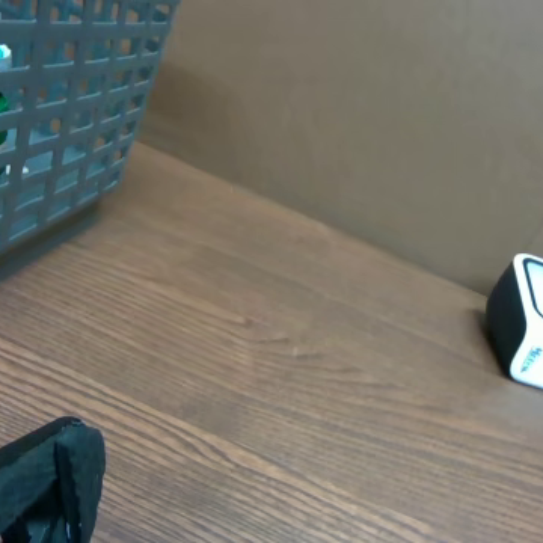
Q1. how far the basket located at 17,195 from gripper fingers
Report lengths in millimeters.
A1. Roughly 269 mm

